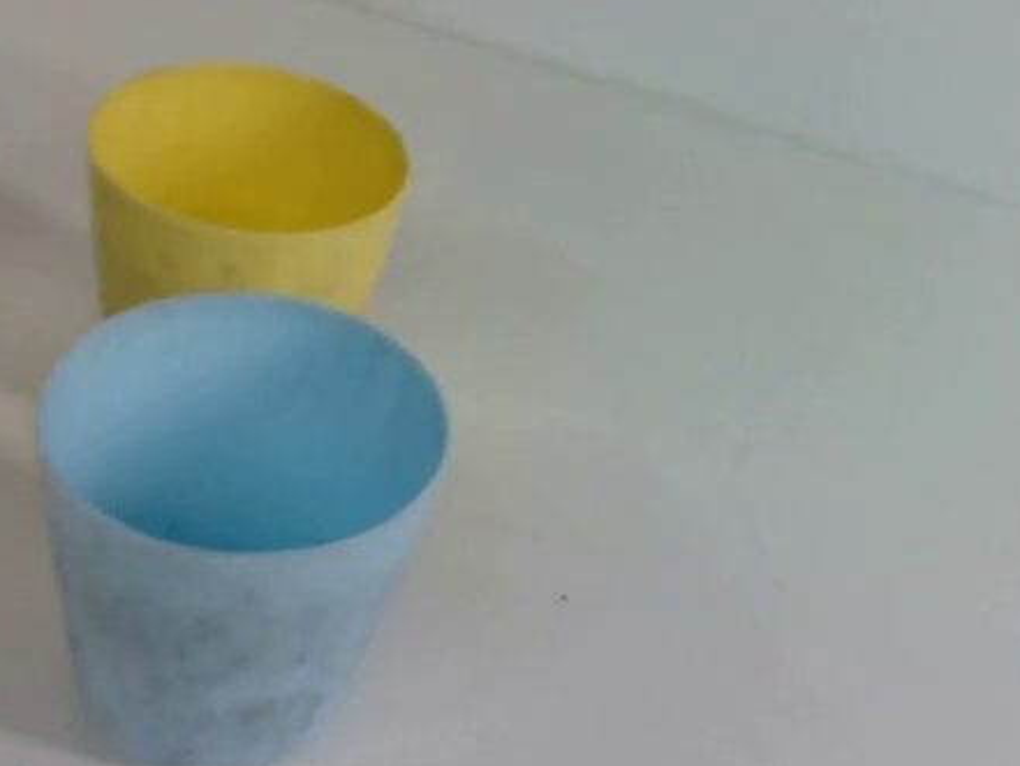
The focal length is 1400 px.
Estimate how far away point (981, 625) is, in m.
0.404
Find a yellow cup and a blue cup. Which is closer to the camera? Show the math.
Yellow cup: pixel (250, 177), depth ≈ 38.5 cm
Blue cup: pixel (246, 443), depth ≈ 31.9 cm
Compare the depths: 31.9 < 38.5
Answer: blue cup
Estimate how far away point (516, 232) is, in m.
0.493
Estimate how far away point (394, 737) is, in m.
0.325
